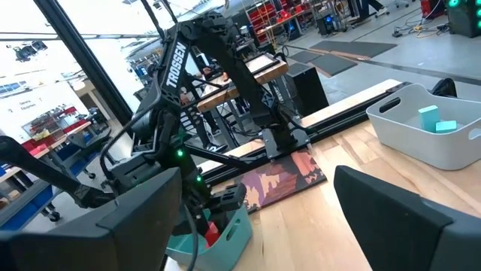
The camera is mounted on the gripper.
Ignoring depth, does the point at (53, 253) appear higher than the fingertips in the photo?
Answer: Nope.
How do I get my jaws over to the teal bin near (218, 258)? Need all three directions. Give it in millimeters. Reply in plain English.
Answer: About 48 mm to the left, 298 mm down and 224 mm forward.
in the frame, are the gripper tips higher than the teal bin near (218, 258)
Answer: Yep.
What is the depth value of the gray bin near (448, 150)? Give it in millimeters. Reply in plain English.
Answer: That's 382 mm.
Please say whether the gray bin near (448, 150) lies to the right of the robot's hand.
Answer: yep
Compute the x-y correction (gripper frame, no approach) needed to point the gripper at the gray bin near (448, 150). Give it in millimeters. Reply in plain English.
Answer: The alignment correction needed for the gray bin near (448, 150) in gripper coordinates is 321 mm to the right and 105 mm down.
